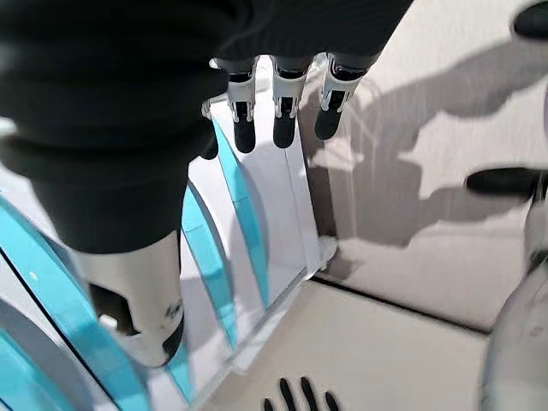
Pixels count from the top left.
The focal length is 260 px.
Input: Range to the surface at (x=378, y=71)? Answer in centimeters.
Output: 64.3 centimeters.
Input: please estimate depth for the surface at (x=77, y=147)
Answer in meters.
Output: 0.045 meters.
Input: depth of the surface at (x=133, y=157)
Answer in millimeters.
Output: 49 millimeters.
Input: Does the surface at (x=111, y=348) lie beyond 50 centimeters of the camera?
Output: No.
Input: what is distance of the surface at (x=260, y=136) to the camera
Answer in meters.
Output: 0.544 meters.
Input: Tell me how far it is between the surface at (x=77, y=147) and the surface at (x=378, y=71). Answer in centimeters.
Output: 73.8 centimeters.
